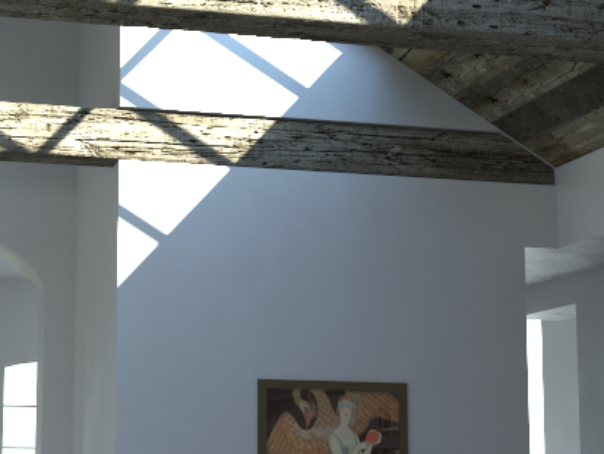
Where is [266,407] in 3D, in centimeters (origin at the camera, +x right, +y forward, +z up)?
(-16, 601, -84)

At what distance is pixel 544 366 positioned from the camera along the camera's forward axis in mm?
9912

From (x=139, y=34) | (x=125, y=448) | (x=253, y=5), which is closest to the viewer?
(x=253, y=5)

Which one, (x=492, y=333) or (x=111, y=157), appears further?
(x=492, y=333)

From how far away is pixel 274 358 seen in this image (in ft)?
19.9

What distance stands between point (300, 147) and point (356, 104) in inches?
14.1

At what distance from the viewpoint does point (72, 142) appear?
5.96m

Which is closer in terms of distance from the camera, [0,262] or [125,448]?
[125,448]

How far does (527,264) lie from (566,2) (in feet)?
9.01

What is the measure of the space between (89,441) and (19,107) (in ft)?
5.63

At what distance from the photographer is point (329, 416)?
611cm

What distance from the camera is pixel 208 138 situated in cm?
618

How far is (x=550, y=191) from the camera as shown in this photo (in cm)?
669

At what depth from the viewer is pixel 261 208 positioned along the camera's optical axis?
20.3 feet

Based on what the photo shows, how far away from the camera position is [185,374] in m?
5.92

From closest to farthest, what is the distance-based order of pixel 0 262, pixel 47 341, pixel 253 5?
1. pixel 253 5
2. pixel 47 341
3. pixel 0 262

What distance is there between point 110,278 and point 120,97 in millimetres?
851

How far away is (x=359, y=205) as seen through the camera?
635 cm

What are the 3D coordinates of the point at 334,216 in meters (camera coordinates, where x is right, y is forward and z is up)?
(0.15, 6.30, 0.05)

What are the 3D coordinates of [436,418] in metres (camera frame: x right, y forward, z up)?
(0.63, 6.28, -0.91)

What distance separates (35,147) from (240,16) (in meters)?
2.01

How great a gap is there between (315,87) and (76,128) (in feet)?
3.90

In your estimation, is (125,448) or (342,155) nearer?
(125,448)
